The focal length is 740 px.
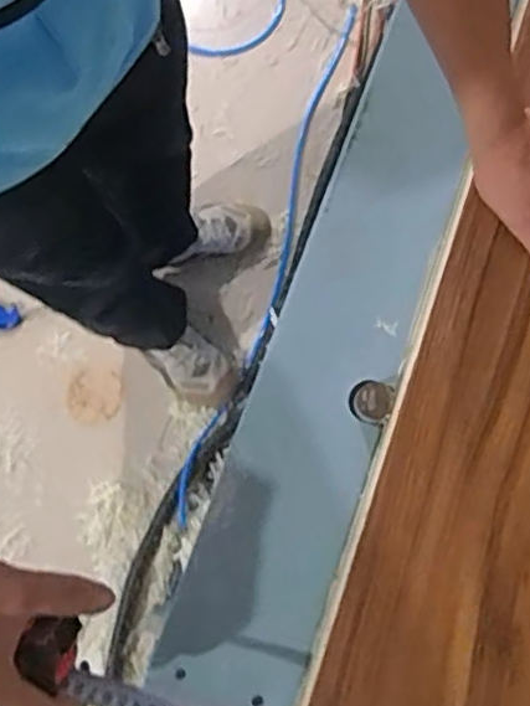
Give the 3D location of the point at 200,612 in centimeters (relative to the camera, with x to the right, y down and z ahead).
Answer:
(-4.4, 18.7, 58.2)

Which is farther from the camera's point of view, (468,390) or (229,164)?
(229,164)

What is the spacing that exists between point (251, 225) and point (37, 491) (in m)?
0.587

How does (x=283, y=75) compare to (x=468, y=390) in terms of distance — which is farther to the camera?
(x=283, y=75)

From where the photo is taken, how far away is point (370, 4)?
1336 mm

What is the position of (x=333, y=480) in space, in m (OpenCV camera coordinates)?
(0.056, 0.098, 0.595)

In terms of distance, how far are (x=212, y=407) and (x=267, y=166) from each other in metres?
0.464

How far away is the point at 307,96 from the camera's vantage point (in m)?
1.422

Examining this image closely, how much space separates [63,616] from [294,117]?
1.127 metres

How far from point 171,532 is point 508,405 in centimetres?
84.3

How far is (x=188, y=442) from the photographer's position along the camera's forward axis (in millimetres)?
1341

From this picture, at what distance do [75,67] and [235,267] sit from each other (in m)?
0.903

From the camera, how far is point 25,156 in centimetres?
56.9

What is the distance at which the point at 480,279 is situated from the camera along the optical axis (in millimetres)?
547

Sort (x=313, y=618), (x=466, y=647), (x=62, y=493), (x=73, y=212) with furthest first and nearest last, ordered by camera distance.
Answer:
(x=62, y=493), (x=73, y=212), (x=313, y=618), (x=466, y=647)

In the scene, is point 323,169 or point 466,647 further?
point 323,169

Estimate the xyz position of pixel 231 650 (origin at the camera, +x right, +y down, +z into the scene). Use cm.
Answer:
(-2.1, 21.4, 58.0)

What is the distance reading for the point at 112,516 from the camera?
1326mm

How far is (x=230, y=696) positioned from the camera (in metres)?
0.578

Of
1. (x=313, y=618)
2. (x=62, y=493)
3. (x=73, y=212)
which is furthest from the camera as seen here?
(x=62, y=493)

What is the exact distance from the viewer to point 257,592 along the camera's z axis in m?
0.587

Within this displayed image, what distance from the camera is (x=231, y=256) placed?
1.395 meters

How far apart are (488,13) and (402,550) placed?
0.370 m
